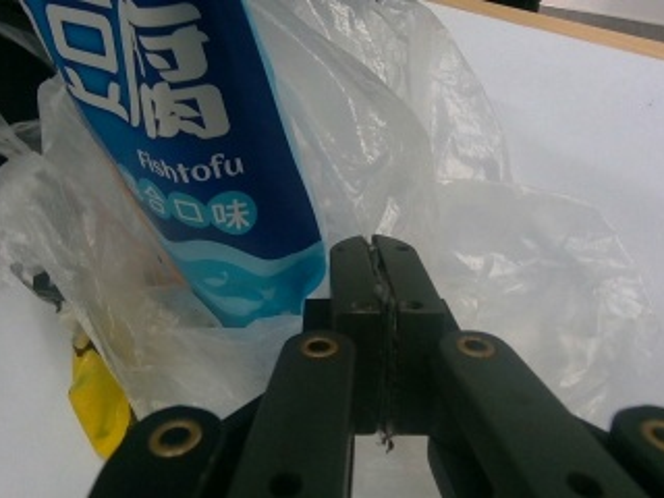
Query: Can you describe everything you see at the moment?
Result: I see a blue package with white lettering, lying on or in crumpled clear plastic on a white surface. Something yellow pokes out at the lower left, and the black jaws of my gripper are in the foreground.
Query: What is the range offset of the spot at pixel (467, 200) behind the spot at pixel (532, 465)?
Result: It's 7.2 inches deeper.
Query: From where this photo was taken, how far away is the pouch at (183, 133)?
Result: Its depth is about 4.8 inches.
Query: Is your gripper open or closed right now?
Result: My gripper is closed, with its two jaws pressed together.
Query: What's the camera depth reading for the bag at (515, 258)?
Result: Close to 8.3 inches.
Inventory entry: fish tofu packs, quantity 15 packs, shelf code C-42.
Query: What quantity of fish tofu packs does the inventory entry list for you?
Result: The entry lists 15 packs.
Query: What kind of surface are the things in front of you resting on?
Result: They are resting on a plain white surface.
